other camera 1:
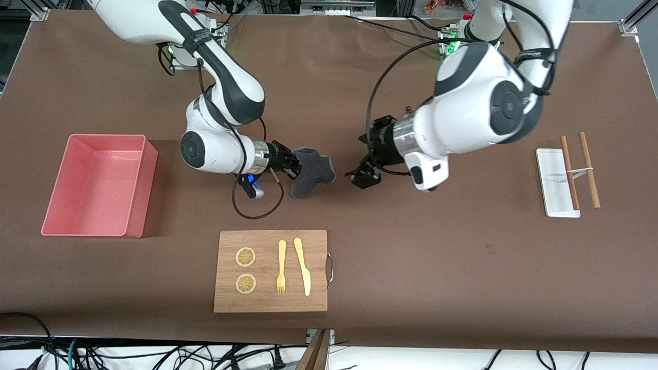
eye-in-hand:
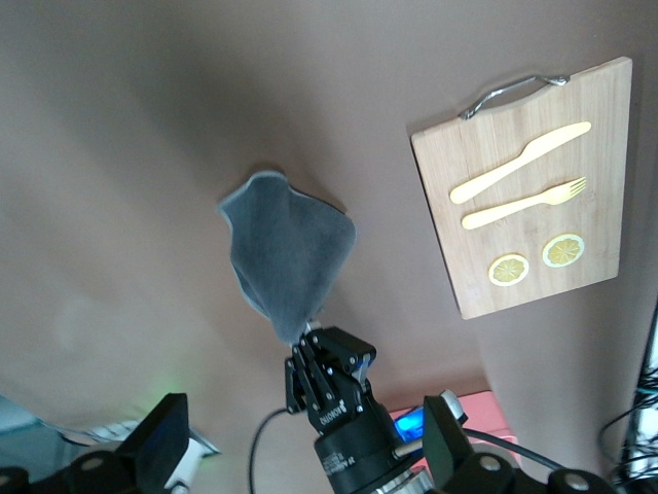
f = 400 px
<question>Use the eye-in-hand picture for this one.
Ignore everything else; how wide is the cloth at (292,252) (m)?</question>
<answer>0.162 m</answer>
